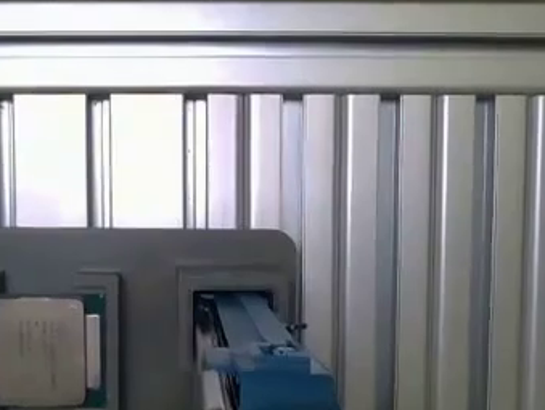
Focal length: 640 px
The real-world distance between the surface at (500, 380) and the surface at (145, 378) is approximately 15.0 cm.
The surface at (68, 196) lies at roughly 25.2 cm from the camera.
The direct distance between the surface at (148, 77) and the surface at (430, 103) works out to 11.7 cm.
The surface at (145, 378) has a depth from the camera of 24.7 cm.
